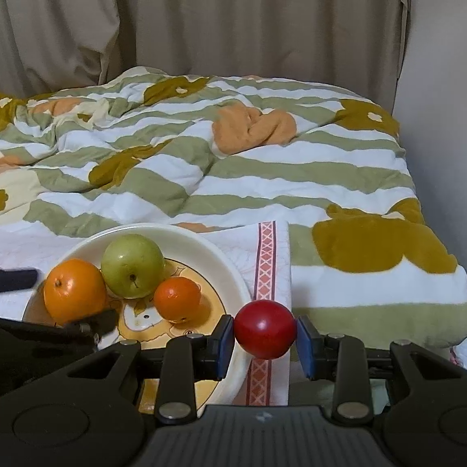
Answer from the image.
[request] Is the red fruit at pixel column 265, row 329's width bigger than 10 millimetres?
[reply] yes
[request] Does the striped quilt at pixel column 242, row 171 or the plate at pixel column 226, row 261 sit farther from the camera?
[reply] the striped quilt
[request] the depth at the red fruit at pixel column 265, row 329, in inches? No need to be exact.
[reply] about 5 inches
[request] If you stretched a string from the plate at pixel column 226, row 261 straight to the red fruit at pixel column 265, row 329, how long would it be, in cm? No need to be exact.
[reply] about 12 centimetres
